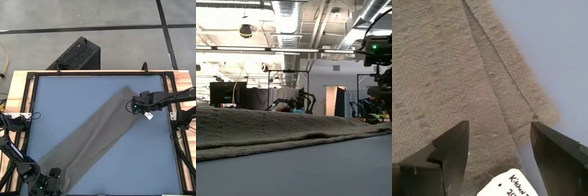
wrist camera: gripper needs up or down to point at the tag @ column 506, row 185? Answer in a sentence.

Aiming the end effector at the tag @ column 506, row 185 requires, in the camera image, a move down.

Estimate the left/right move needed to align the gripper with the tag @ column 506, row 185. Answer in a sentence.

Lining my fingers up with the tag @ column 506, row 185 takes a sideways move of 5 millimetres right.

In this picture, how far from the camera is the tag @ column 506, row 185? Answer in a sentence.

The camera sees the tag @ column 506, row 185 at a depth of 114 millimetres.

